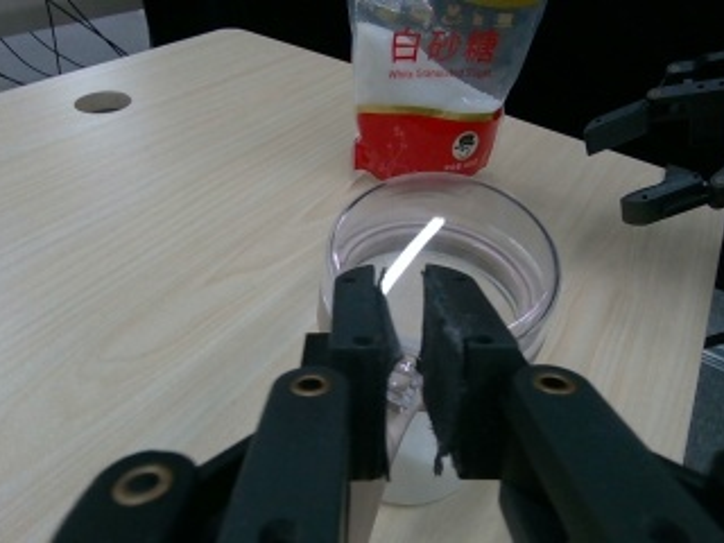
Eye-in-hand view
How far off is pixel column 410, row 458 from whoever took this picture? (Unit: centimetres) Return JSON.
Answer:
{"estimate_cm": 18.2}
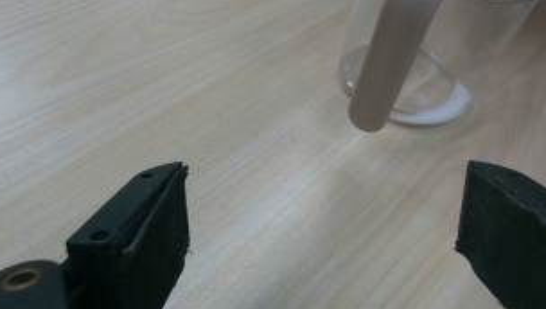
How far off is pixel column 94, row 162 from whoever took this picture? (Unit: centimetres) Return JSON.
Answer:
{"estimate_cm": 17.7}
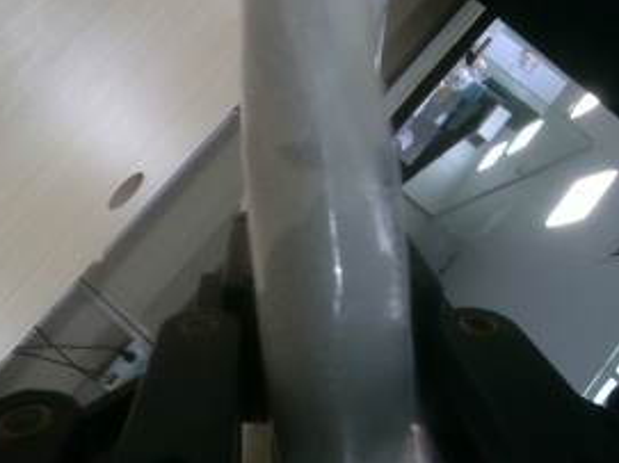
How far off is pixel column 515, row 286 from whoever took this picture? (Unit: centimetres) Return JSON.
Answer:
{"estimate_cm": 386.3}
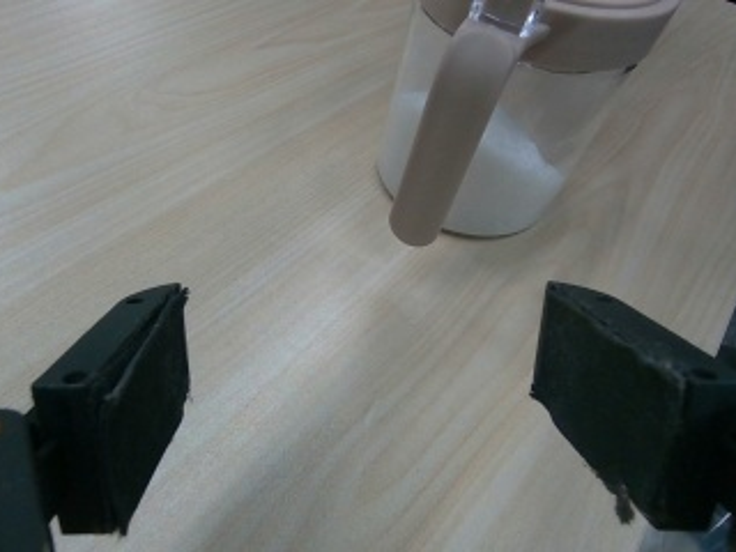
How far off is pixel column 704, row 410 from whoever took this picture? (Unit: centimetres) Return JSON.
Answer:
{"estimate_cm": 6.7}
